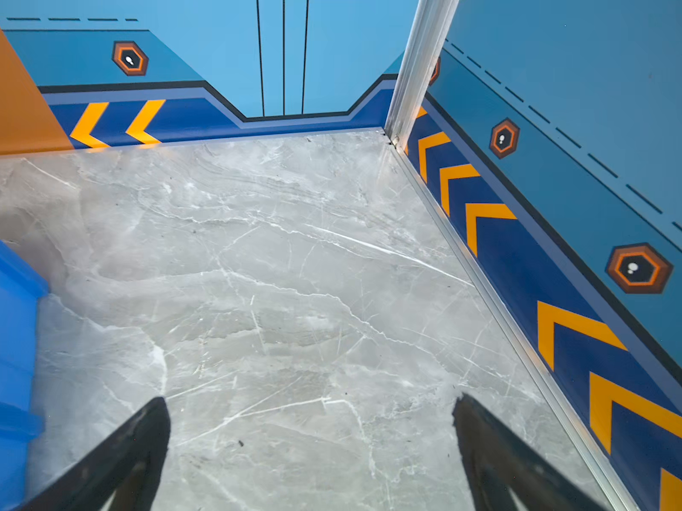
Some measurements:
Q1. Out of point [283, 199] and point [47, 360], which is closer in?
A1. point [47, 360]

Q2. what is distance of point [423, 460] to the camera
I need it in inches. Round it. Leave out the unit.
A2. 11

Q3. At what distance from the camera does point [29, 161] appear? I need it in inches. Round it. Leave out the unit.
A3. 15

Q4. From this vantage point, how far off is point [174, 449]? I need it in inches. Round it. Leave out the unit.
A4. 9

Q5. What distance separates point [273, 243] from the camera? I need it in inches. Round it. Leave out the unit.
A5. 15

